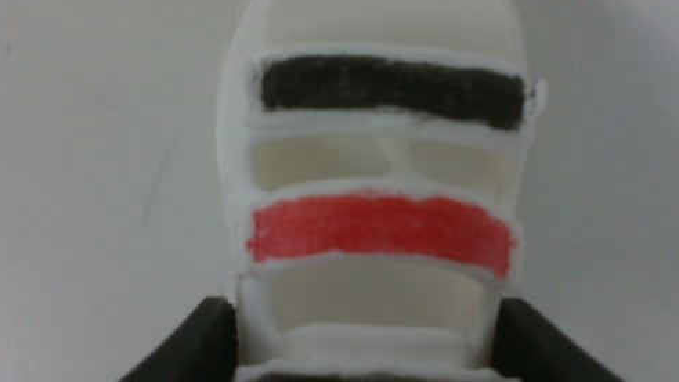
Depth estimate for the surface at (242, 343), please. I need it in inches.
3.9in
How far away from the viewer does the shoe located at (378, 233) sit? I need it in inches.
3.4in
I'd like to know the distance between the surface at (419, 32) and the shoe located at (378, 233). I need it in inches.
1.3in
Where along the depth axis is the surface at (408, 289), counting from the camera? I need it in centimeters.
8.9cm
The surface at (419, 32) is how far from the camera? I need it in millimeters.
98mm
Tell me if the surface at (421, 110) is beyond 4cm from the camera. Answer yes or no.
Yes
